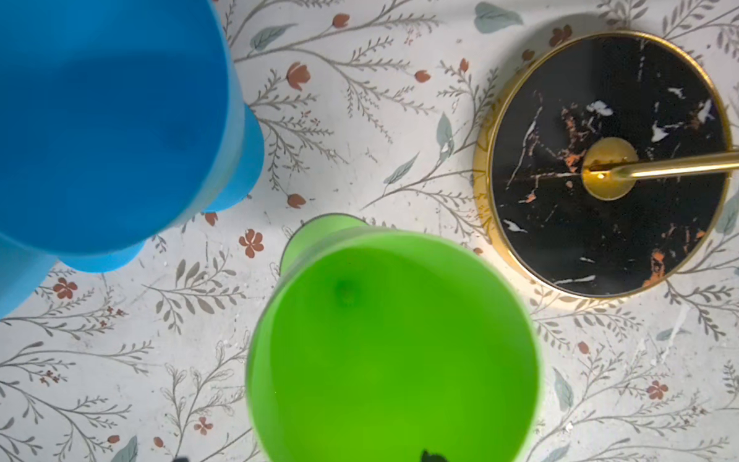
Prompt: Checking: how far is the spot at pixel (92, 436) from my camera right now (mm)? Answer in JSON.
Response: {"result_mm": 258}

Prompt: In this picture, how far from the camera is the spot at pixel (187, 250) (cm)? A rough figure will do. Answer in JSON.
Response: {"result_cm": 26}

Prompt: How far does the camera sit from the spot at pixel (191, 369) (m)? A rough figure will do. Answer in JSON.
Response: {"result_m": 0.27}

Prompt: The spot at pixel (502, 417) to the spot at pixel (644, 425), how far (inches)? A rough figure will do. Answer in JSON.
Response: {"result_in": 10}

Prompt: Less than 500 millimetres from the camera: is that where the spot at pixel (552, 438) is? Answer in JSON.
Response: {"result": true}

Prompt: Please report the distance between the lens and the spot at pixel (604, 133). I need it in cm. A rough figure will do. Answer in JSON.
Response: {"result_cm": 28}

